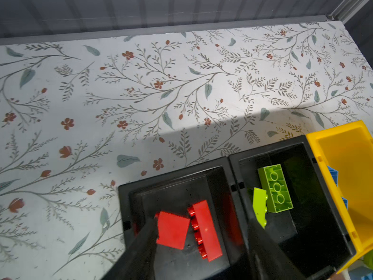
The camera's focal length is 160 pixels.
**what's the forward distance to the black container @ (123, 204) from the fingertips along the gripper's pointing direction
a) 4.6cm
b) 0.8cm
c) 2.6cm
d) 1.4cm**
a

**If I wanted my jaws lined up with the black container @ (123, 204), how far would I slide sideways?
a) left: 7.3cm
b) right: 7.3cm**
a

